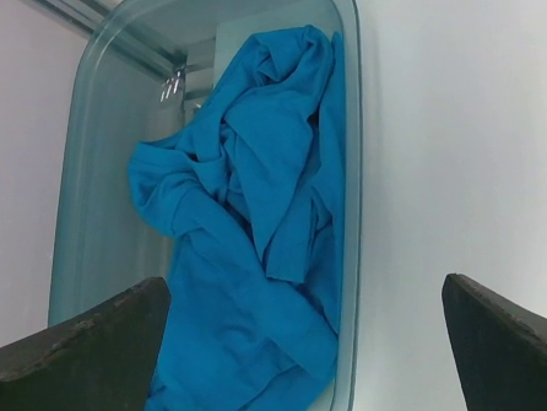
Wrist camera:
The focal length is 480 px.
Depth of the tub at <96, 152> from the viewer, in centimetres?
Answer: 42.1cm.
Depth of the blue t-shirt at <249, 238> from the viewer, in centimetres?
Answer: 35.3cm.
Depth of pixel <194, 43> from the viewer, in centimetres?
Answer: 46.9cm.
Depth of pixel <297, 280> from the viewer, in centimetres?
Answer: 32.4cm.
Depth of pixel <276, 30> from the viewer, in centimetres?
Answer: 39.1cm.
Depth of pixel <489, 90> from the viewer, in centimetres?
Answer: 32.6cm.
